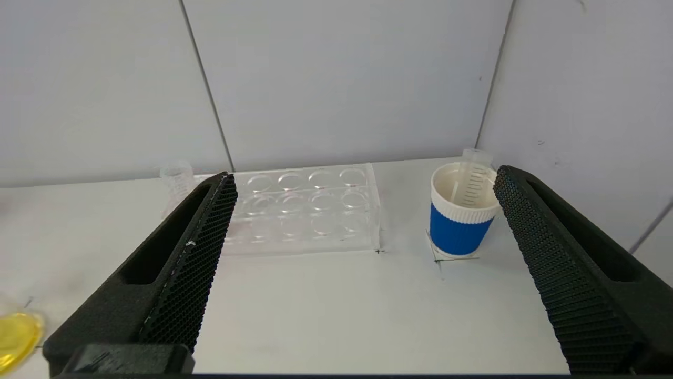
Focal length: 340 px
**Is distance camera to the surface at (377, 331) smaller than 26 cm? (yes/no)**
No

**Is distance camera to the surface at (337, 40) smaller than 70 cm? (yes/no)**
Yes

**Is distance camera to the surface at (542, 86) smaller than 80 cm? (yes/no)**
Yes

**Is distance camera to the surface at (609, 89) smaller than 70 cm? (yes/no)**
Yes

